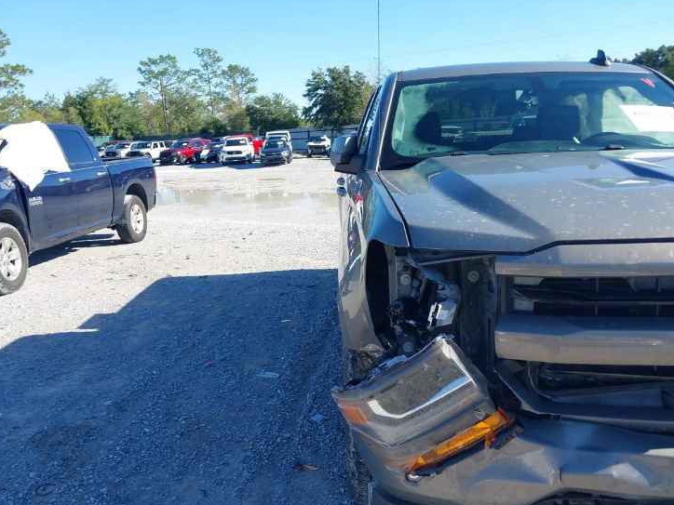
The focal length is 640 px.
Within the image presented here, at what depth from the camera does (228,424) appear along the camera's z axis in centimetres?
380

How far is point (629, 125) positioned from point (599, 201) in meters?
1.71

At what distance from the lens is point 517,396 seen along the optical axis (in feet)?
6.64

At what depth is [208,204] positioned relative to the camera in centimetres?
1684

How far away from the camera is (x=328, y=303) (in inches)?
246

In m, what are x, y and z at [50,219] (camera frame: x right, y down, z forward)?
(-3.58, -0.41, 7.95)

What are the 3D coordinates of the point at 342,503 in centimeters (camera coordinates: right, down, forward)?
(2, 117, 294)

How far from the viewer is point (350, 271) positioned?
9.18 feet

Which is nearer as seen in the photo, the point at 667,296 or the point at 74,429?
the point at 667,296

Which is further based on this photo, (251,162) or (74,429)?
(251,162)

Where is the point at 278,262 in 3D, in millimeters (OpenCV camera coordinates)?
(-758, 134, 8272)

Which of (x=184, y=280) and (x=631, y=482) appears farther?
(x=184, y=280)

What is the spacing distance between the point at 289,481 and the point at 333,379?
4.15 feet

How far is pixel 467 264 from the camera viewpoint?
221 cm

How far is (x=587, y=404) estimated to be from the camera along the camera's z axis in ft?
6.63

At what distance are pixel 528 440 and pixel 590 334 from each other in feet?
1.24

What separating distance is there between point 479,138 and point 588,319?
1.94 metres

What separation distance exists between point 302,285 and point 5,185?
350 cm

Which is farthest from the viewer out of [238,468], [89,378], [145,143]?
[145,143]

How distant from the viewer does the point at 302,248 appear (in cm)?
918

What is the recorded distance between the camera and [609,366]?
2037mm

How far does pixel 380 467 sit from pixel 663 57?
68456 millimetres

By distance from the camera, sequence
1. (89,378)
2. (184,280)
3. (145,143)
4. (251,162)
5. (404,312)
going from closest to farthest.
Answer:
(404,312), (89,378), (184,280), (251,162), (145,143)
